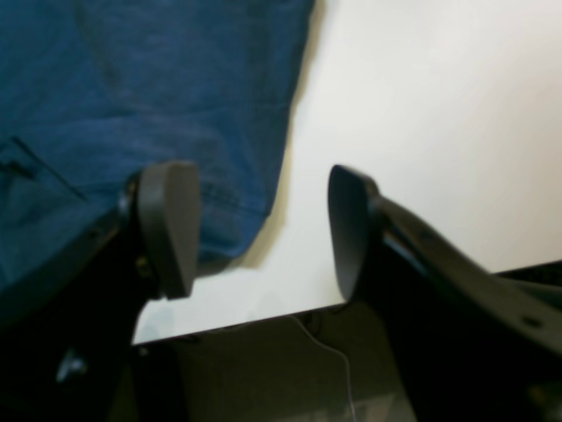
Depth of the spot at pixel (61, 196) from the viewer?
The estimated depth of the spot at pixel (61, 196) from the camera is 18 cm.
Calculate the distance from the spot at pixel (260, 304) to the spot at pixel (222, 309).
The segment joining the spot at pixel (260, 304) and the spot at pixel (222, 309) has a length of 2 cm.
Can you measure the spot at pixel (234, 256) to the spot at pixel (233, 167)?
The segment joining the spot at pixel (234, 256) and the spot at pixel (233, 167) has a length of 5 cm.
Report the depth value at the spot at pixel (260, 304).
The distance from the camera to the spot at pixel (260, 304) is 19 cm.
If you stretched a string from the spot at pixel (82, 126) straight to the spot at pixel (371, 199), how long would it be?
The distance separating the spot at pixel (82, 126) and the spot at pixel (371, 199) is roughly 18 cm.
As seen in the photo, which lies farther from the camera: the spot at pixel (371, 199) or the spot at pixel (82, 126)?
Between the spot at pixel (371, 199) and the spot at pixel (82, 126), the one lying at greater depth is the spot at pixel (82, 126).
Would you say the spot at pixel (234, 256) lies more than 8 cm from where the camera is? Answer yes or no.
Yes
